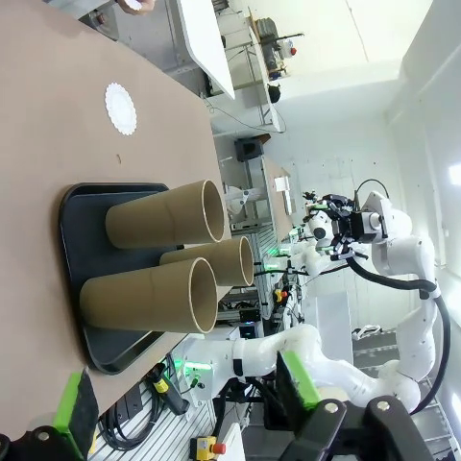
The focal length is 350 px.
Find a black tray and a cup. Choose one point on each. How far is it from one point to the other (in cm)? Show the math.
Black tray: pixel (89, 254), depth ≈ 45.7 cm
Cup: pixel (168, 297), depth ≈ 36.3 cm
Gap across the image ≈ 11.9 cm
Depth gap = 45.7 - 36.3 = 9.4 cm
Distance = √(gap across the image² + depth gap²) = √(11.9² + 9.4²) = 15.2 cm
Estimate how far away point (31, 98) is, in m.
0.371
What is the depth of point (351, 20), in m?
3.779
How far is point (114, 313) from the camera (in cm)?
39.4
